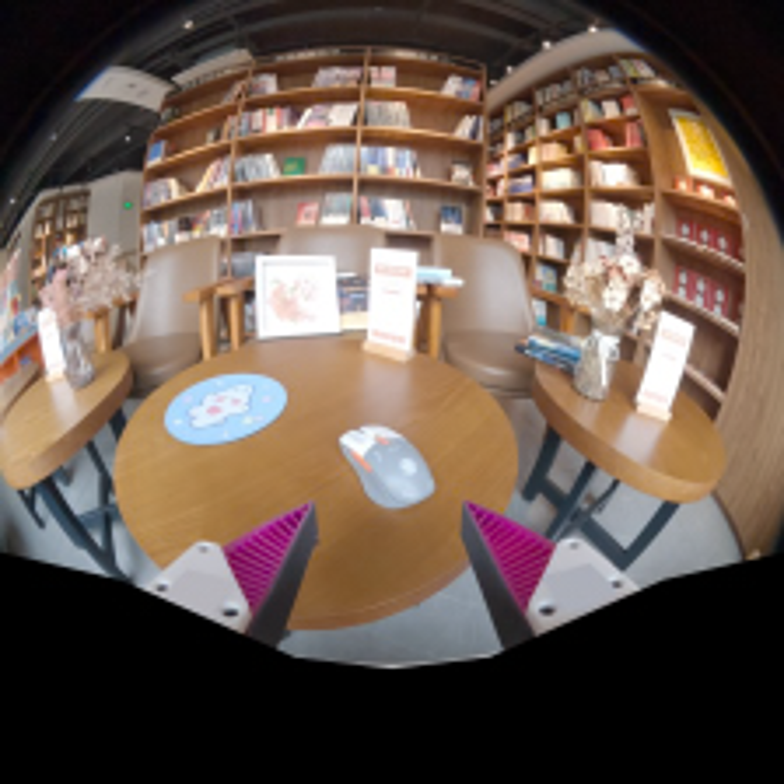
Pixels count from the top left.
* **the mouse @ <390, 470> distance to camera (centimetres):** 28.7
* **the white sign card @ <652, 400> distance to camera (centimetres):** 46.7
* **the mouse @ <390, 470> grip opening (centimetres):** 6.0
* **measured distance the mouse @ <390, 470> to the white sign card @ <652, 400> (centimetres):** 58.4
